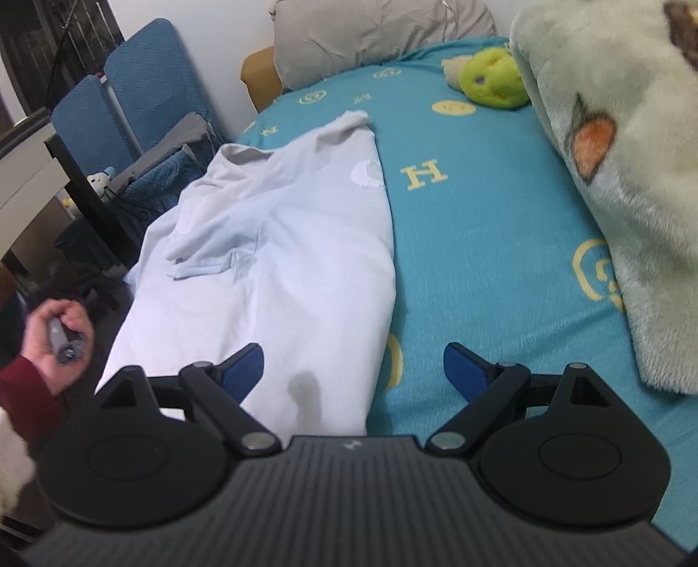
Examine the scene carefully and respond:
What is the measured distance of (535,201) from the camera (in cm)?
24.9

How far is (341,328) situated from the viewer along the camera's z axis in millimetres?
197

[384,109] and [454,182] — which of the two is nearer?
[454,182]

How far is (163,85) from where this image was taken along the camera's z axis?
0.938 m

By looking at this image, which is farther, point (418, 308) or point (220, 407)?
point (418, 308)

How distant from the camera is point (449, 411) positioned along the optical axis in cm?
15.2

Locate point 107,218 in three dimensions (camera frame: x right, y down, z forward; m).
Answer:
(-0.622, -0.130, 0.634)

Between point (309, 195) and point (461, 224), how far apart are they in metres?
0.155

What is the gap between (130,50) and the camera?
81.0cm

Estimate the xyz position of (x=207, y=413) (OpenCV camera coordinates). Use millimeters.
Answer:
(-34, 33, 65)

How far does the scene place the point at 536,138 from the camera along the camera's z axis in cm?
33.4

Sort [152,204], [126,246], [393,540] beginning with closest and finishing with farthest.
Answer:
[393,540], [126,246], [152,204]

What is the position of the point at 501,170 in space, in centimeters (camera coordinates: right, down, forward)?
(14.8, -10.1, 29.5)

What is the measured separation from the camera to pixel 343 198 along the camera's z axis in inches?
11.81

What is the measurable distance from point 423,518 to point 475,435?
0.026 meters

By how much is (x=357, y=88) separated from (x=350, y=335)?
66.0cm

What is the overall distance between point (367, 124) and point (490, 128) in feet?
0.627

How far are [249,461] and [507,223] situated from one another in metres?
0.249

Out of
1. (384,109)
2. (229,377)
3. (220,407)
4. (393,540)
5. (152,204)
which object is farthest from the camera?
(152,204)

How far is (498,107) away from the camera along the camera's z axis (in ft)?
1.413

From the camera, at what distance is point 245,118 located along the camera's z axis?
1116 millimetres

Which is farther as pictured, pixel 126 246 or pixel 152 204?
pixel 152 204

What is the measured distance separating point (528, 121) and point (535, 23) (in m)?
0.201
